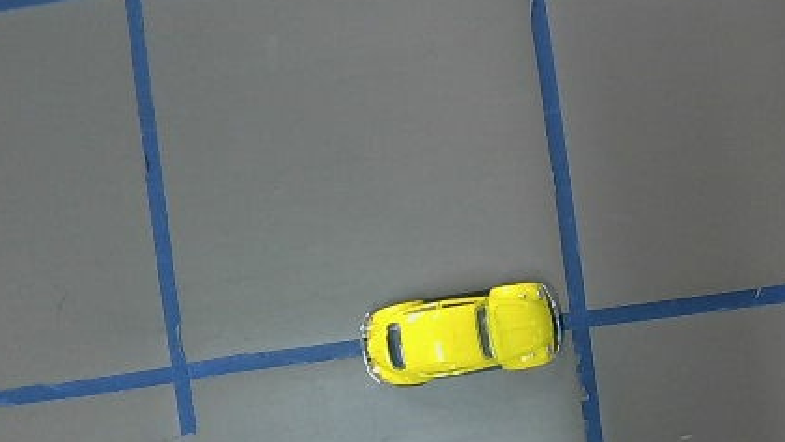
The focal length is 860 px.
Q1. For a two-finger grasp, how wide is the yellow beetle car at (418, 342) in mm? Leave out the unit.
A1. 42

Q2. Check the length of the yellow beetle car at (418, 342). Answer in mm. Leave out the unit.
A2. 112

